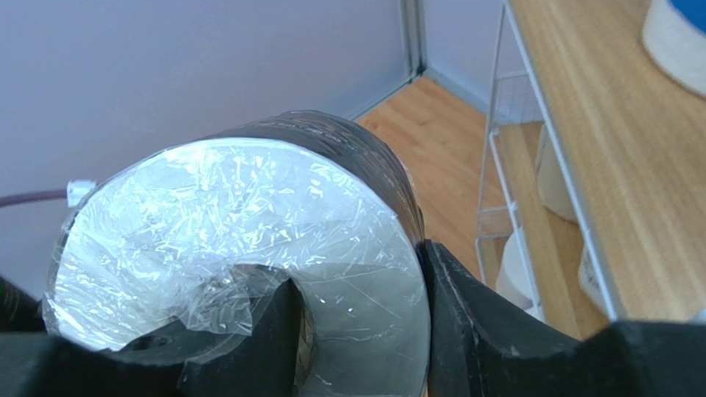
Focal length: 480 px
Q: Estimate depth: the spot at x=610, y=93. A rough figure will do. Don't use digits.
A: twenty-eight centimetres
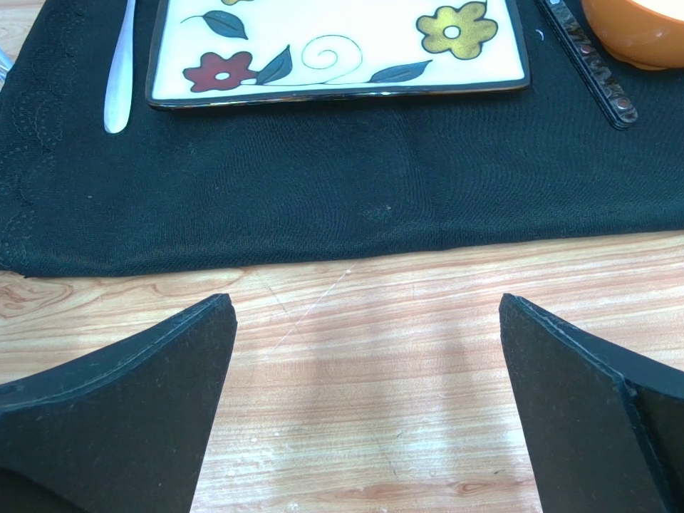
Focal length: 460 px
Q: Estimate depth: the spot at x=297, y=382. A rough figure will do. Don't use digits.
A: twenty-one centimetres
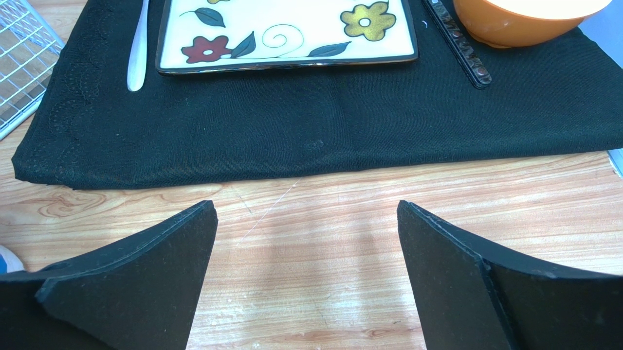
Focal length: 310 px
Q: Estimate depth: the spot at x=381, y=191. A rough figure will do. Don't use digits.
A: twenty-three centimetres
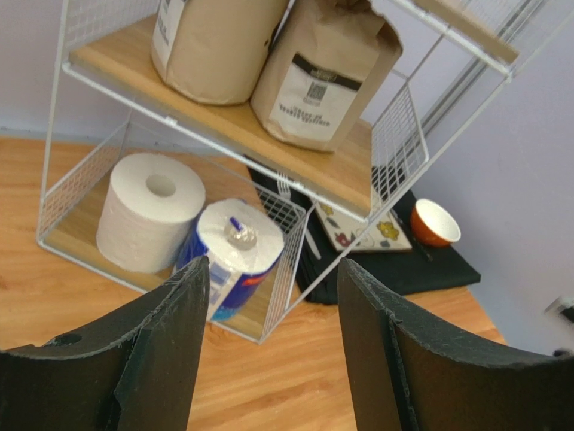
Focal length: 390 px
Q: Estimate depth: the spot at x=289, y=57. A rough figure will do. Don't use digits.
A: thirty-two centimetres
